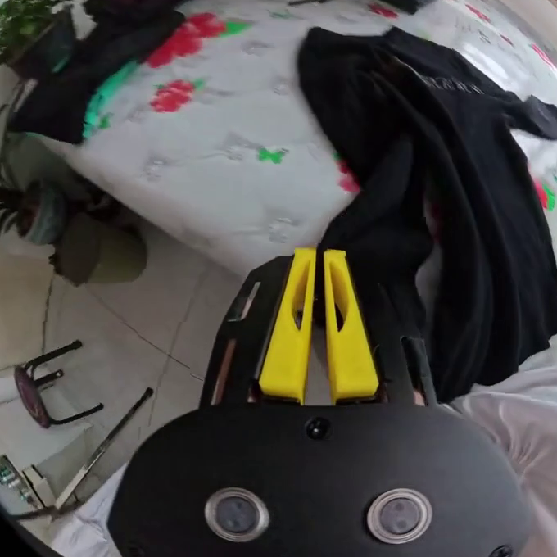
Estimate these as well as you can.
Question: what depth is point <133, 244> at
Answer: 37.4 in

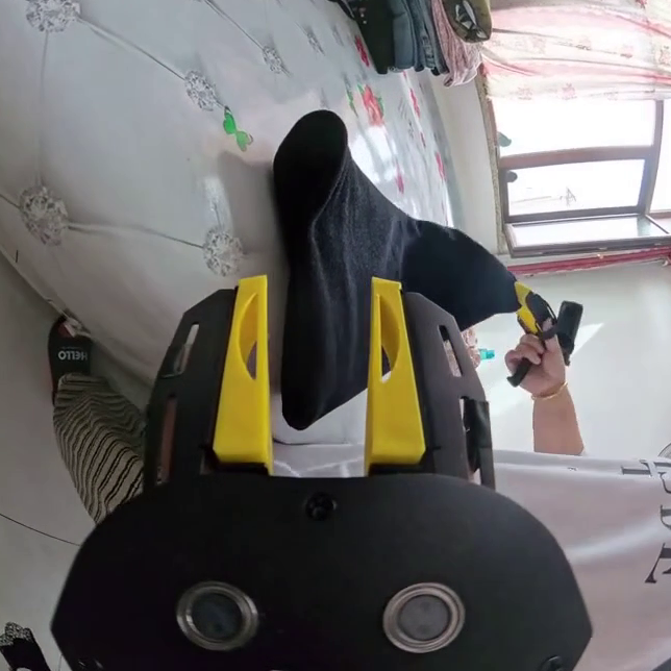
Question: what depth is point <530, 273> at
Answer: 83.4 in

